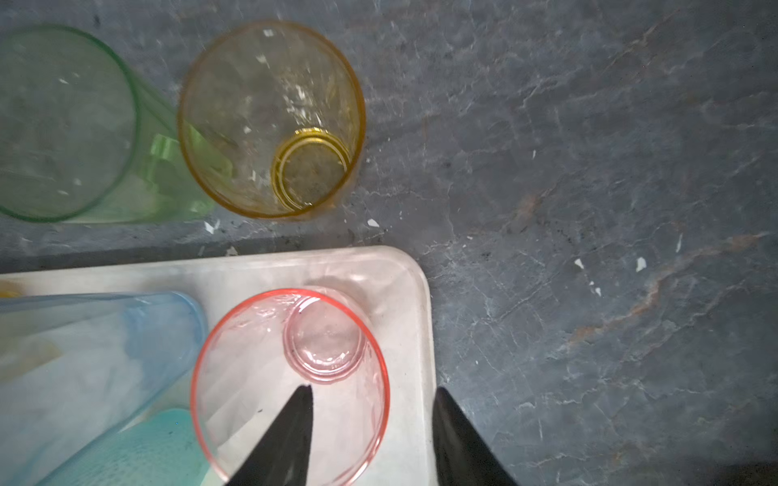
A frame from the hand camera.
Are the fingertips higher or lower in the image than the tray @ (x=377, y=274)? lower
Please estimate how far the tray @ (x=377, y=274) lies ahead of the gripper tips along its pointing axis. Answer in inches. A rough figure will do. 4
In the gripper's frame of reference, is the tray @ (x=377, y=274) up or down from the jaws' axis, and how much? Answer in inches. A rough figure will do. down by 1
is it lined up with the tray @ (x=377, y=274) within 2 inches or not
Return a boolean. true
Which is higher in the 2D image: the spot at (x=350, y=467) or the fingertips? the fingertips
